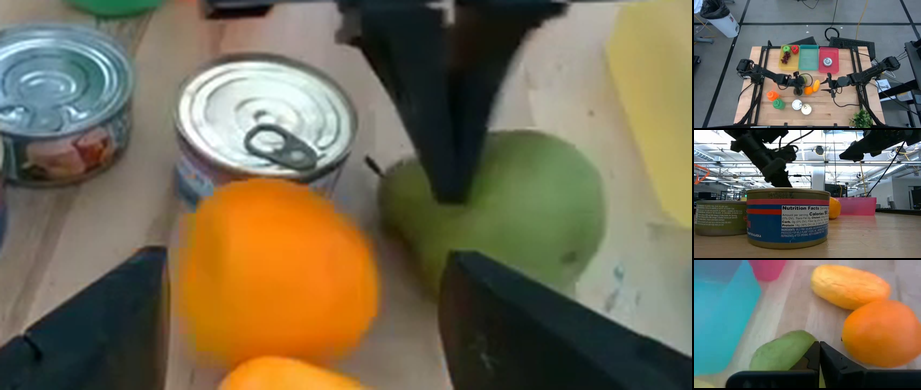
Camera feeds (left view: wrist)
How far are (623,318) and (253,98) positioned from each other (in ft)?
0.633

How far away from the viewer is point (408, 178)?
1.019ft

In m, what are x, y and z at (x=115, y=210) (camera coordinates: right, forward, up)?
(-0.106, 0.312, -0.007)

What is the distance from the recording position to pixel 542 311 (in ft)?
0.280

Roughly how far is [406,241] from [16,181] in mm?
183

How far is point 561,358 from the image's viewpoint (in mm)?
77

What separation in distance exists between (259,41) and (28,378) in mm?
379

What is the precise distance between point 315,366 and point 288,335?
14mm

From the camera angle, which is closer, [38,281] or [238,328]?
[238,328]

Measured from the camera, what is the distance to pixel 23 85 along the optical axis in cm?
30.4

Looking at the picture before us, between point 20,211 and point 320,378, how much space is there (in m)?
0.159

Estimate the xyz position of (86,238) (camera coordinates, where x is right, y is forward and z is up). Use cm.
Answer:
(-11.4, 29.8, -1.9)

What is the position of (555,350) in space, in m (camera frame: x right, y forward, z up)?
(0.021, 0.078, -0.016)

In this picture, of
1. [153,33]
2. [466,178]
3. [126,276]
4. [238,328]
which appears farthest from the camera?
[153,33]

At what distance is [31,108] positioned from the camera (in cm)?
29.7

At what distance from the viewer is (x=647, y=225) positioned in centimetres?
38.4

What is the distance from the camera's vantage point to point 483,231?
0.918ft

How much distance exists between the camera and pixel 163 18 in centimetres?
42.1

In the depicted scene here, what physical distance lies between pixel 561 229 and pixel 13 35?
0.264 m

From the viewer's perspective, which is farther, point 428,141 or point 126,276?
point 428,141

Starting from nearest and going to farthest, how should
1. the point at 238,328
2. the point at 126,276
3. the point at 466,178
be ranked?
the point at 126,276, the point at 238,328, the point at 466,178

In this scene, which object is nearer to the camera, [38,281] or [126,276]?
[126,276]

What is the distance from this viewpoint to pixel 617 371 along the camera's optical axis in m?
0.072
